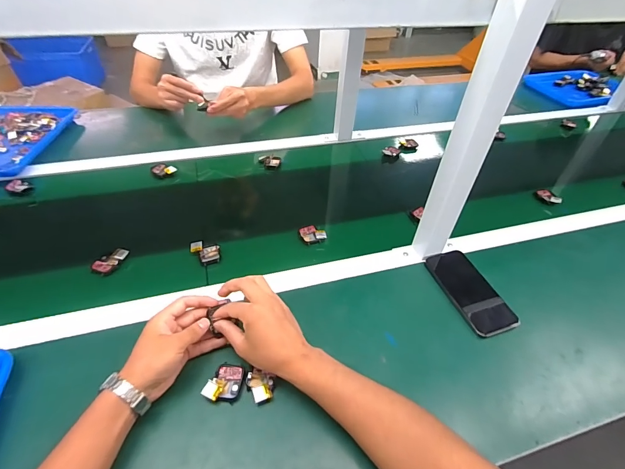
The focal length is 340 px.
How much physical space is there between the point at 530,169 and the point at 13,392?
175.9cm

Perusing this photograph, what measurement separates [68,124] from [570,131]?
1.37 metres

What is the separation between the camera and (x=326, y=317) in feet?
1.69

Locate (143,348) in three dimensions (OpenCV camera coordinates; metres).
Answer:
(-0.196, 0.132, 0.397)

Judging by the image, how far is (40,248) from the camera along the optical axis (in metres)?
1.17

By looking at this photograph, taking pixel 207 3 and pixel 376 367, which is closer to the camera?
pixel 207 3

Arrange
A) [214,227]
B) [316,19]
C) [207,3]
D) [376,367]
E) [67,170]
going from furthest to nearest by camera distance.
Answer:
[214,227], [67,170], [376,367], [316,19], [207,3]

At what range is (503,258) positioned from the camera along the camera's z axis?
602 mm

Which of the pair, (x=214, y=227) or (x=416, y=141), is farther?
(x=214, y=227)

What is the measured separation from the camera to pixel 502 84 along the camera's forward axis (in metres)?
0.40

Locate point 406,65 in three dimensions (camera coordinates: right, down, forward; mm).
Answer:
(706, -1272, 2579)

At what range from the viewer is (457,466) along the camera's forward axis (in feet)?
1.06

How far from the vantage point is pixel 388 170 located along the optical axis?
0.85 metres

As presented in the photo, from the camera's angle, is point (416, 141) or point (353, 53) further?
point (416, 141)

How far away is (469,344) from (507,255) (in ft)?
0.64

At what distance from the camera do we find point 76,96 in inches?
76.71

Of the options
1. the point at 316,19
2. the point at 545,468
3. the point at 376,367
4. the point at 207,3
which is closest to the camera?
the point at 207,3

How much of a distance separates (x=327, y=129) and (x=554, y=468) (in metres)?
1.07

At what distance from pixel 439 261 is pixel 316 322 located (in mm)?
260

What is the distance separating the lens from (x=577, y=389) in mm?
451

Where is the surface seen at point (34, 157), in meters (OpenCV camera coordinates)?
(-0.630, -0.175, 0.777)

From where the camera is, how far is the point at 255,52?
1.00 metres

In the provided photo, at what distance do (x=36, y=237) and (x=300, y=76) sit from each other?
1.03m
